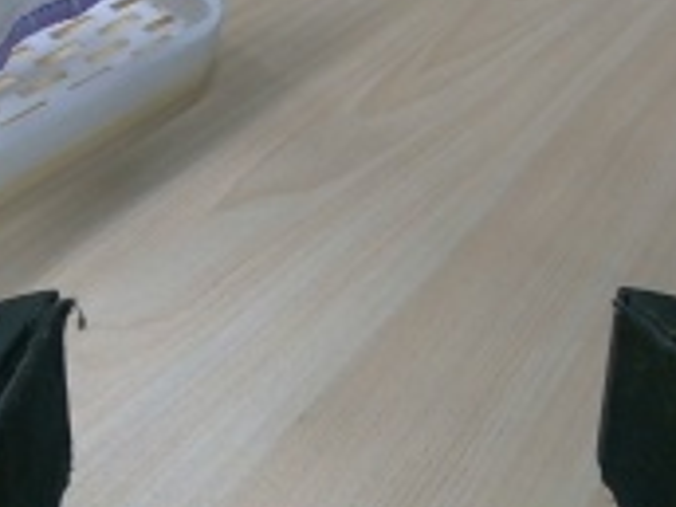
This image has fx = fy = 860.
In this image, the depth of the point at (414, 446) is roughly 24.7 centimetres.
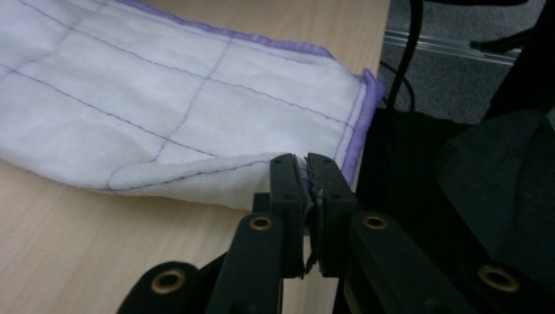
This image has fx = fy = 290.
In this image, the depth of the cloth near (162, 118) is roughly 15.3 centimetres.
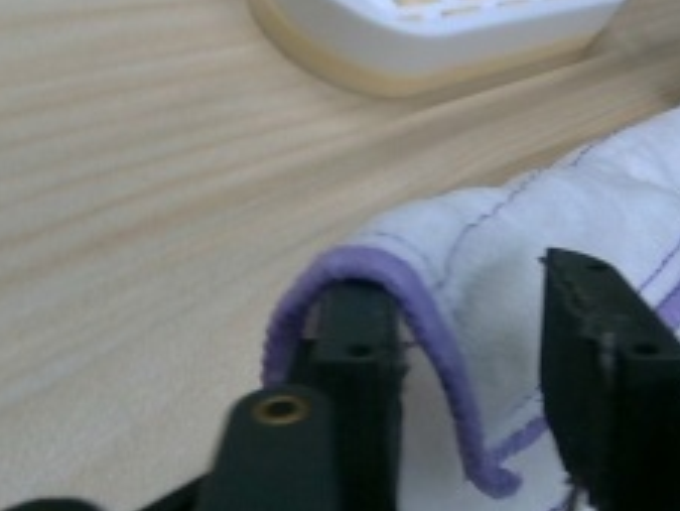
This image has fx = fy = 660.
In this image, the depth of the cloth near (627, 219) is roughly 17.7 centimetres.
